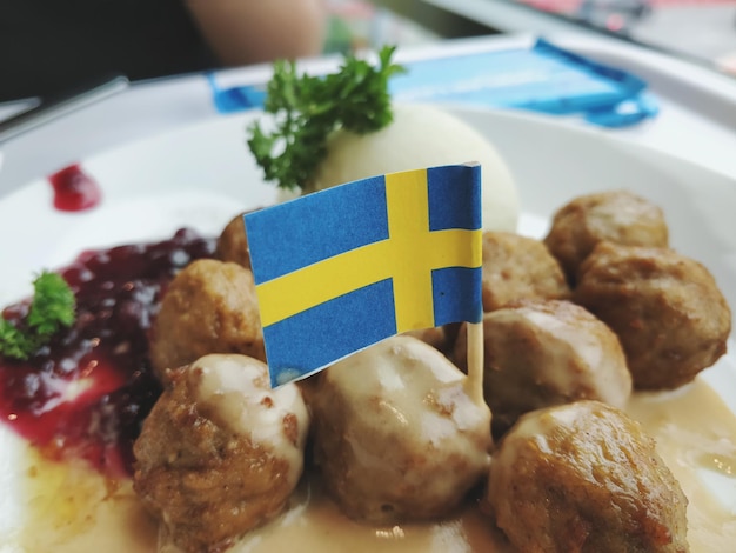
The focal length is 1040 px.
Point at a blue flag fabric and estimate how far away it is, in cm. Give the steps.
Location: (365, 264)
Endpoints: (261, 315), (480, 210)
Size in the image = sqrt((480 - 261)**2 + (315 - 210)**2) = 243 px
Physical size ~ 3.6 cm
Distance from the camera = focal length * physical size / size in the image = 1040 * 3.6 / 243 = 15.4 cm
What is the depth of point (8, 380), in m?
0.193
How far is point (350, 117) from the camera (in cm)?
21.7
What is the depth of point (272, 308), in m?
0.148
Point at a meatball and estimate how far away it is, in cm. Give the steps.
Location: (399, 432)
Endpoints: (349, 357), (448, 512)
Size in the image = sqrt((448 - 349)**2 + (512 - 357)**2) = 184 px
Physical size ~ 2.9 cm
Distance from the camera = focal length * physical size / size in the image = 1040 * 2.9 / 184 = 16.4 cm
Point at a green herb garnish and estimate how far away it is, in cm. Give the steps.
Location: (319, 114)
Endpoints: (256, 160), (394, 50)
Size in the image = sqrt((394 - 256)**2 + (160 - 50)**2) = 176 px
Physical size ~ 3.7 cm
Distance from the camera = focal length * physical size / size in the image = 1040 * 3.7 / 176 = 21.9 cm
